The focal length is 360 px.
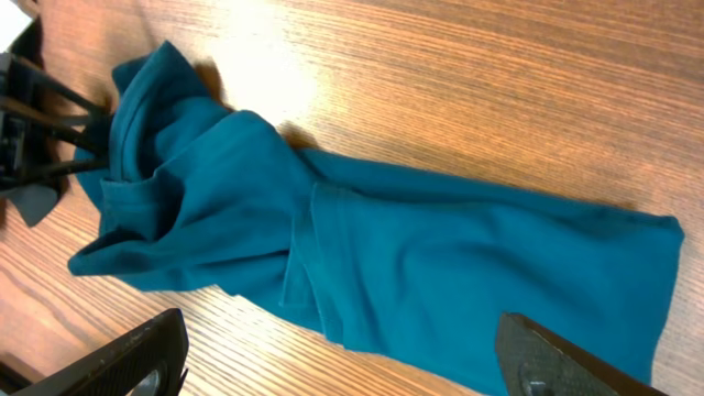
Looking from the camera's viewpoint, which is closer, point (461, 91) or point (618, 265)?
point (618, 265)

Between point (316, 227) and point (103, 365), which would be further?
point (316, 227)

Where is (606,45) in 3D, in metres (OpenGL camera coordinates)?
(0.168, 0.098, -0.230)

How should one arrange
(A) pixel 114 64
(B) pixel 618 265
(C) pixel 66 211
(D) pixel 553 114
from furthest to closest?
1. (C) pixel 66 211
2. (A) pixel 114 64
3. (D) pixel 553 114
4. (B) pixel 618 265

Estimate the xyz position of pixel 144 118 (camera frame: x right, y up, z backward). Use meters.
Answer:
(-0.160, 0.062, -0.278)

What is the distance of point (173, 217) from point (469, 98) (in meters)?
0.25

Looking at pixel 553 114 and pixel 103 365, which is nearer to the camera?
pixel 103 365

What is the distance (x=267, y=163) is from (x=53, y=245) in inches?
12.60

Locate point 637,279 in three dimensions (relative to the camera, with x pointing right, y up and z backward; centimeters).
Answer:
(17.7, -5.1, -21.6)

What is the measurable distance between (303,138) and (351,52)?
0.258 ft

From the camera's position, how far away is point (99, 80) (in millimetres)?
362

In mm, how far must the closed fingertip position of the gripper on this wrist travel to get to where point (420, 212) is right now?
160

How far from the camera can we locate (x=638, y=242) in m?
0.21

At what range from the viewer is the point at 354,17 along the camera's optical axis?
27.8 cm

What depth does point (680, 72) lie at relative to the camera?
22.0cm

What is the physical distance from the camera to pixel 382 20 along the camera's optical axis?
27.2cm

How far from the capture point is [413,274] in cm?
25.2

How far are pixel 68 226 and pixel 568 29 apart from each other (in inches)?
19.89

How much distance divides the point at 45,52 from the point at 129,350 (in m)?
0.46

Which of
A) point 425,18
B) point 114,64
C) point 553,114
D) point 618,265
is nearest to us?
point 618,265

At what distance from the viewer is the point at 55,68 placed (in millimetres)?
380

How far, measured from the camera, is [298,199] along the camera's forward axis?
27.2 centimetres

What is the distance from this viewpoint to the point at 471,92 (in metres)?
0.26

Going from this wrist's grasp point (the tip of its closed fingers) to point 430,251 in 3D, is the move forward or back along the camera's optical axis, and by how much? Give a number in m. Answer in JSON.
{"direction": "forward", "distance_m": 0.152}

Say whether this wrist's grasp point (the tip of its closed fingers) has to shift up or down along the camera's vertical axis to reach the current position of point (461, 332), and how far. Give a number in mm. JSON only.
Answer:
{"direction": "down", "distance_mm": 60}

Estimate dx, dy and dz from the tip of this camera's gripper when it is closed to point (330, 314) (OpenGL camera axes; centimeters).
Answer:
(-1.3, -5.2, -16.8)

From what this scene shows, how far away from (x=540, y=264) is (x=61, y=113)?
0.47 metres
